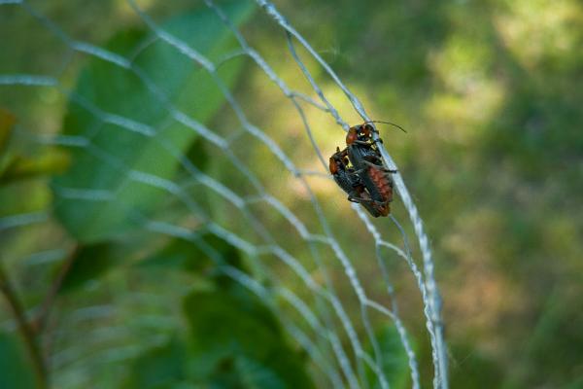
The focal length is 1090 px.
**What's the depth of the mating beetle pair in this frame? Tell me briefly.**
Close to 15.6 cm.

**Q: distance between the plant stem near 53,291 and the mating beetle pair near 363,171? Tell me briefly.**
About 10.0 cm.

